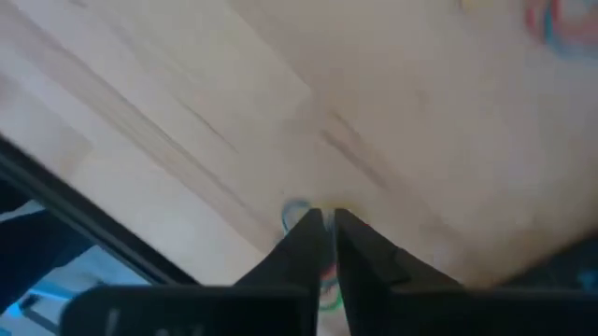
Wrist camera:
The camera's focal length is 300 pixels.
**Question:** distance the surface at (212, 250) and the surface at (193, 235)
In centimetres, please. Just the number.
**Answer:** 2.0

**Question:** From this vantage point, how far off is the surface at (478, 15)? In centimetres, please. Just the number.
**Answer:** 16.6

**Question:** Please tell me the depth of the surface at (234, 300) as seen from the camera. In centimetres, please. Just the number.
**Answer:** 3.5

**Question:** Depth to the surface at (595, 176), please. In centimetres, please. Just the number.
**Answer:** 19.9

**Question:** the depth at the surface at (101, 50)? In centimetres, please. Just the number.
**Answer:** 18.6

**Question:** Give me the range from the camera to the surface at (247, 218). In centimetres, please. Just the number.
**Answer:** 23.1

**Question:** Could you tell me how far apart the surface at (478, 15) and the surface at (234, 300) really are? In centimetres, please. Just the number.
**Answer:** 19.6

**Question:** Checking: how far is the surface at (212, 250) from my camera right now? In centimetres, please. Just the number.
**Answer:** 24.7

